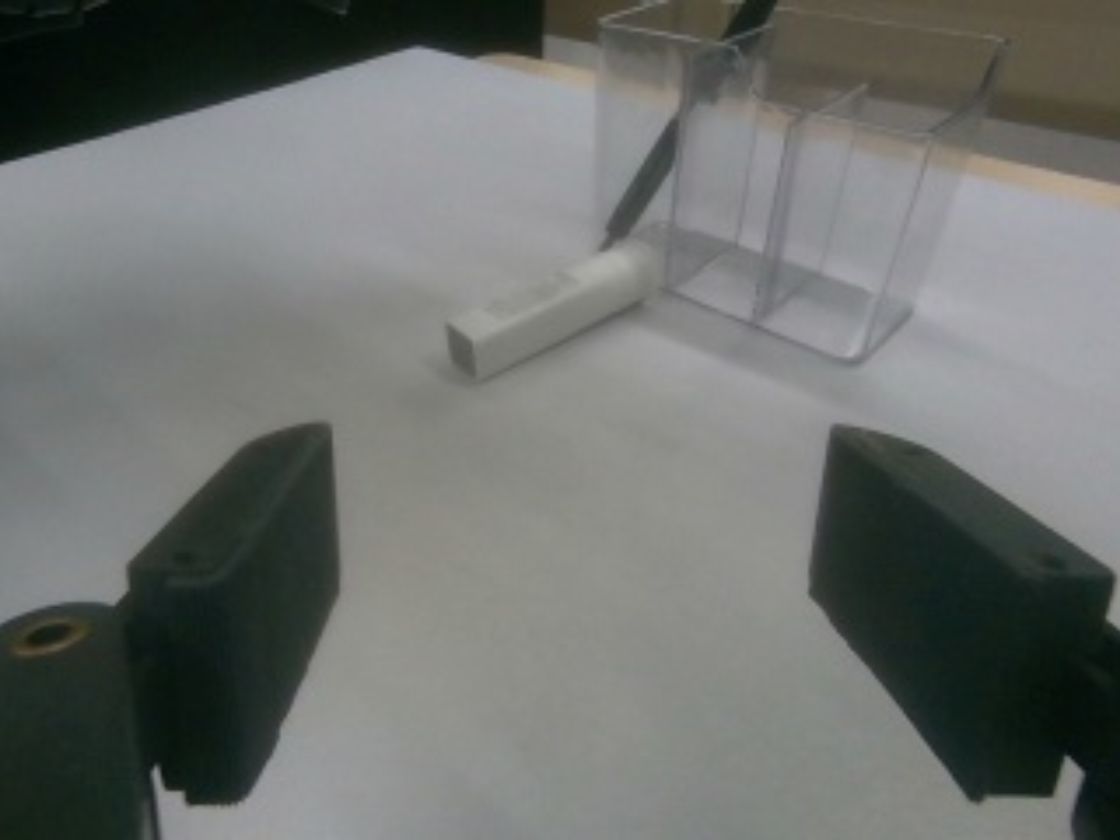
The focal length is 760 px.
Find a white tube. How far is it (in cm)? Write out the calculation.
Pixel: (530, 320)
Endpoints: (545, 285), (569, 336)
Span in the image = sqrt((569 - 545)^2 + (336 - 285)^2) = 56 px
Actual span: about 2.1 cm
Distance from the camera = focal length * actual span / span in the image = 760 * 2.1 / 56 = 28.5 cm
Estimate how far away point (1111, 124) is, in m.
1.293
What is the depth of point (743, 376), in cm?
27.8
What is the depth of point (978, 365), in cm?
27.8
